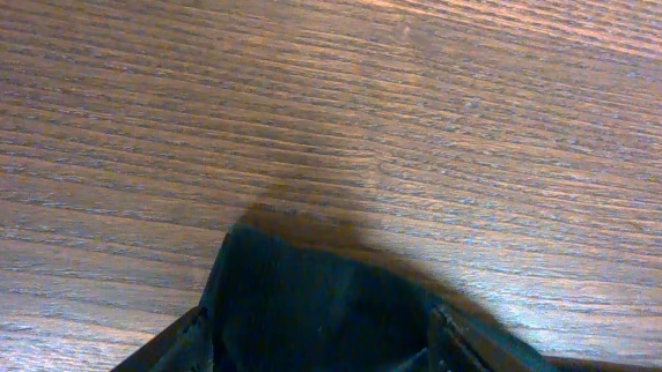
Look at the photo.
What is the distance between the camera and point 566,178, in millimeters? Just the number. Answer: 121
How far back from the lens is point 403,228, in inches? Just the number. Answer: 4.4
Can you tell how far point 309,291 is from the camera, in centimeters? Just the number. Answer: 10.8
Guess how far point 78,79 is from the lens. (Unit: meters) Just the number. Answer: 0.096
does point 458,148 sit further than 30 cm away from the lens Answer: nope
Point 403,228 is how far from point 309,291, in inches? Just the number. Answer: 1.3
